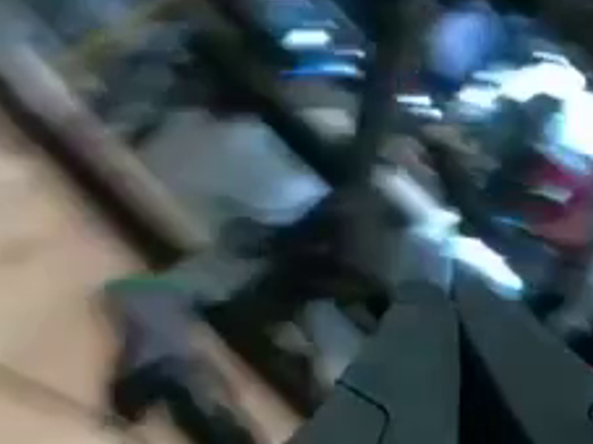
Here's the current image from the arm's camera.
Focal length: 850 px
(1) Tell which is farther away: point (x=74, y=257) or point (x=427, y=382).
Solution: point (x=74, y=257)
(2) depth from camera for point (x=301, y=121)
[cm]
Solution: 116.4
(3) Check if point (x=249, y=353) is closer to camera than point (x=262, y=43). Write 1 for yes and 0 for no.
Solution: 1
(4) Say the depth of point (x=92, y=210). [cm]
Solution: 77.7
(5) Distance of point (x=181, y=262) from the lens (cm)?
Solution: 82.3
